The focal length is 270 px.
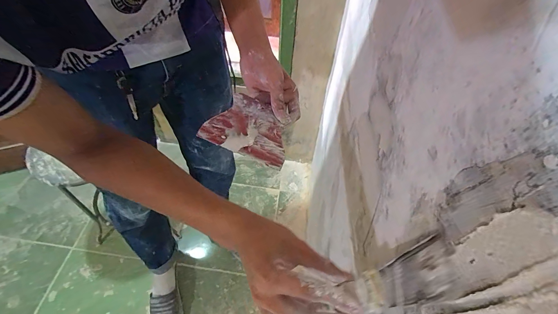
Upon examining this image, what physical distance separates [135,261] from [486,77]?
4.173 feet

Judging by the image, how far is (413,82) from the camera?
241 millimetres

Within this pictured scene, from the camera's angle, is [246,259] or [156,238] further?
[156,238]

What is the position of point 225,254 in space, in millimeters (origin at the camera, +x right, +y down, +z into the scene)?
(-226, 410, 1119)

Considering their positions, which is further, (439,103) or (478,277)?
(439,103)

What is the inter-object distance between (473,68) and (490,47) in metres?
0.014

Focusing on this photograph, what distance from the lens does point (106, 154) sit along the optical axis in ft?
1.119

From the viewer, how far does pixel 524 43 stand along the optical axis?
0.396ft

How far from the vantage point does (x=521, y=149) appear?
4.60 inches

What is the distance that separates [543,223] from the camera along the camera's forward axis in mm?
102

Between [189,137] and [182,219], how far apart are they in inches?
15.20

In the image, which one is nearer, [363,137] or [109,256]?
[363,137]

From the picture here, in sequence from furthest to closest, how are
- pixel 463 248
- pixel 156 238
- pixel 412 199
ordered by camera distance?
pixel 156 238 → pixel 412 199 → pixel 463 248

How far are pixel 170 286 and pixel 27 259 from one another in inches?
23.88

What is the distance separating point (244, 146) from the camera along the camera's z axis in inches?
14.25

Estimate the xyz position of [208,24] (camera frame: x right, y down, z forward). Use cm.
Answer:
(-13.5, -25.2, 50.6)

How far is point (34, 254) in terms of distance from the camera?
1077mm

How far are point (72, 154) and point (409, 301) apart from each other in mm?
391

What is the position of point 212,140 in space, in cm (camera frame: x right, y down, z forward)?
(-9.1, -2.3, 36.3)

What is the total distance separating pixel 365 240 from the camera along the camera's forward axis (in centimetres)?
33.2

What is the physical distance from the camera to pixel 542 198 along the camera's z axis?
0.104m

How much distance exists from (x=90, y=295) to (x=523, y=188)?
1322 millimetres

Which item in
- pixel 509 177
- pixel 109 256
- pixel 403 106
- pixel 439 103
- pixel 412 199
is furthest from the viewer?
pixel 109 256
